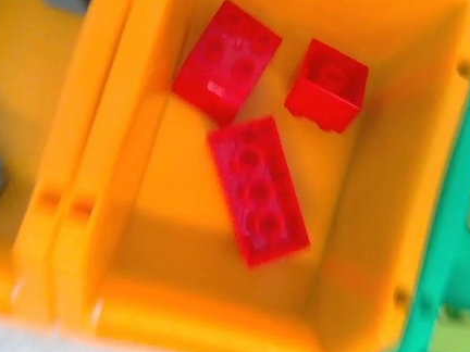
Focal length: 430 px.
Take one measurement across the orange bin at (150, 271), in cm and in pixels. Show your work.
Actual size ≈ 11.8 cm
Edge pixels: (100, 103), (437, 193)
Size in pixels = √((437 − 100)² + (193 − 103)²) = 349 px
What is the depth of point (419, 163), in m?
0.159
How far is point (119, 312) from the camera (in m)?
0.165
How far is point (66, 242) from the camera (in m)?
0.129
